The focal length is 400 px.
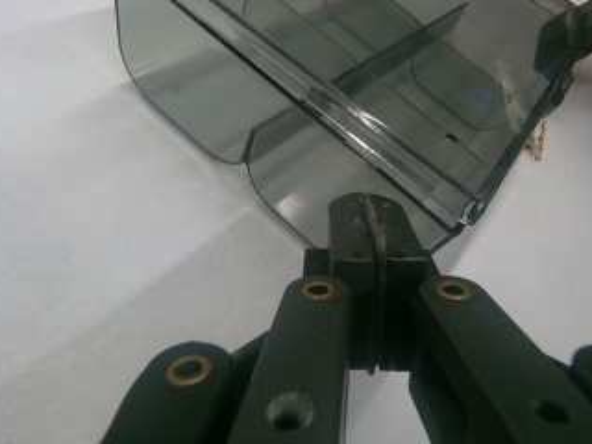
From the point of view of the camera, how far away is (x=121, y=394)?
9.8 centimetres

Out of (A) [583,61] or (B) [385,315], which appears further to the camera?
(A) [583,61]

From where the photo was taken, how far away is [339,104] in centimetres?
9.7

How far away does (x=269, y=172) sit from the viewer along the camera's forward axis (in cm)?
12.7

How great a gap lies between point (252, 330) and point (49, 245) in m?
0.06

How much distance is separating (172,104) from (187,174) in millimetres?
26

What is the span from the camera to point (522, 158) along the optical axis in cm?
20.4

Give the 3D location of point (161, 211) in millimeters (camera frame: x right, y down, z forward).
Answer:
(-41, -3, 127)

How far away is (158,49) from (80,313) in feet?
0.26

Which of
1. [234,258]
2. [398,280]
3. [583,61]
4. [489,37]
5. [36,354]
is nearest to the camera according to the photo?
[398,280]

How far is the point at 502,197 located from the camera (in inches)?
7.14

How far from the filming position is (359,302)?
7.7 centimetres

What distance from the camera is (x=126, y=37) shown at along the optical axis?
132 mm

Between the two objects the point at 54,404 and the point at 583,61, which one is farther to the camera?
the point at 583,61

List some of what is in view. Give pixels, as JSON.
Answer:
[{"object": "box wall", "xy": [326, 176]}]

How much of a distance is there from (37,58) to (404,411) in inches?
6.60

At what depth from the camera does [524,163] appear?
0.20 metres

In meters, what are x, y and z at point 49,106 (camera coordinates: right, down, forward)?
(-0.080, -0.038, 0.135)
